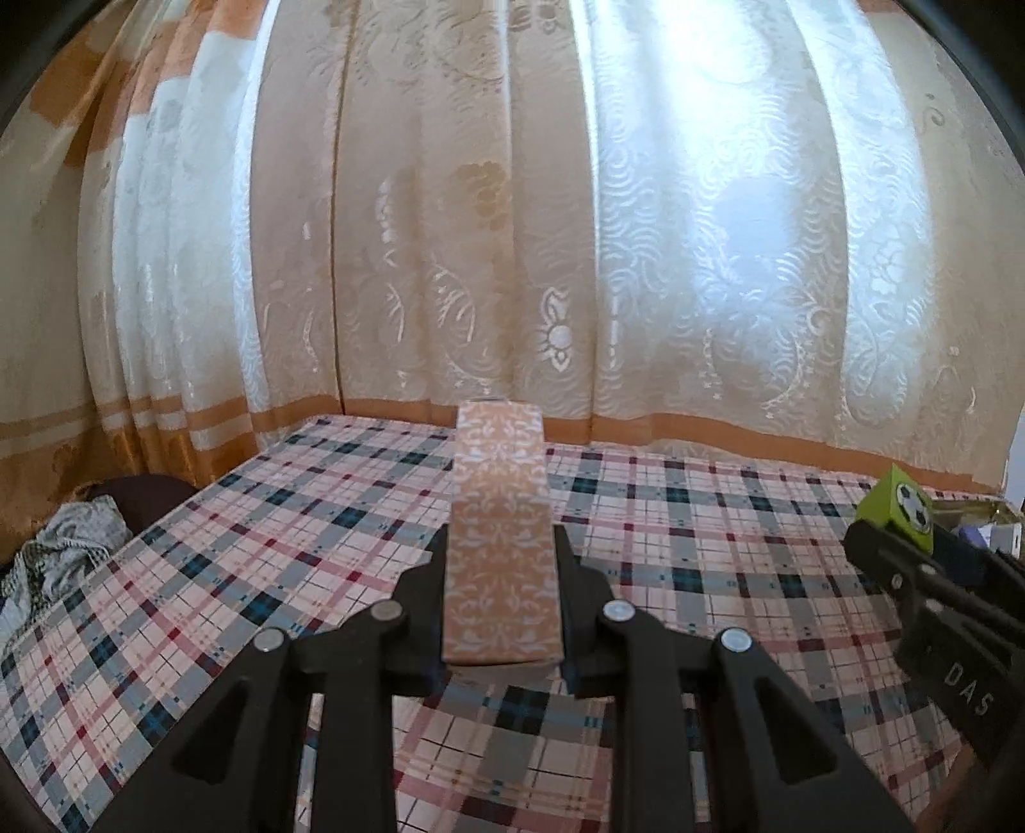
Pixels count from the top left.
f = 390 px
Any idea how wide the patterned box is? I'd put it at 25 mm.
Camera-to-patterned box range? Looks like 89 mm.
